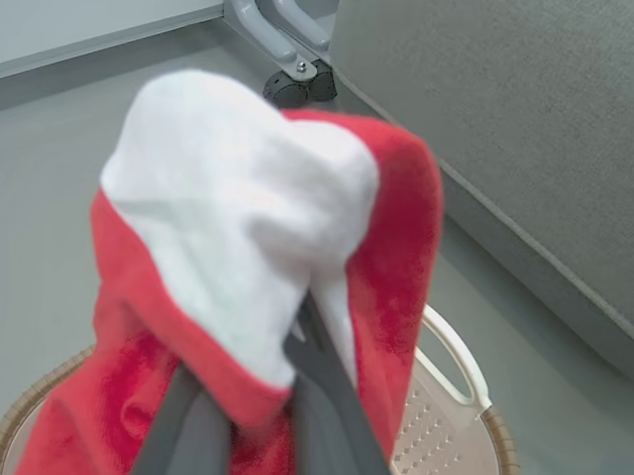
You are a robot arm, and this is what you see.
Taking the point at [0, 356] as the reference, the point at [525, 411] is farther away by 66 millimetres.
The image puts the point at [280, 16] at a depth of 753 millimetres.
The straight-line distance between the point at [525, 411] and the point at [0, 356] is 509 millimetres.
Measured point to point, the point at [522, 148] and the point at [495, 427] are 241 millimetres apart.
